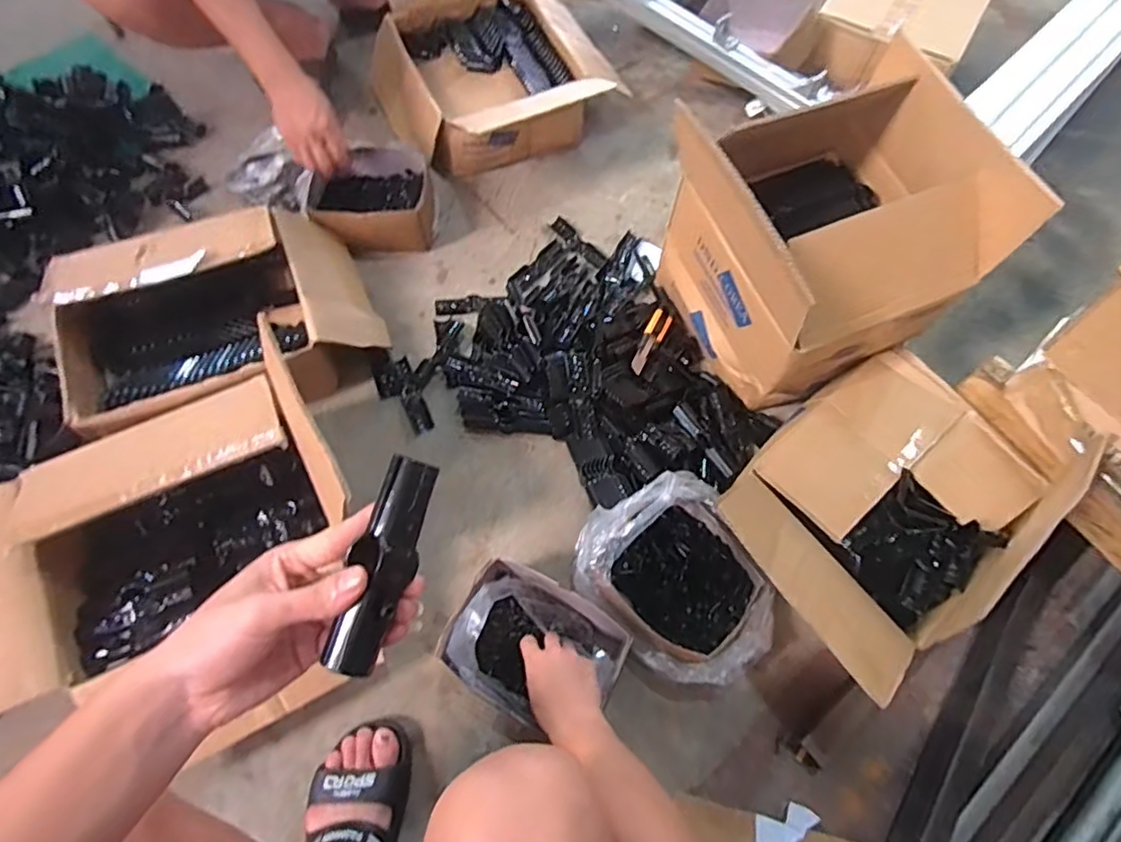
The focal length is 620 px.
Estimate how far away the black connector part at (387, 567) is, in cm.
37.2
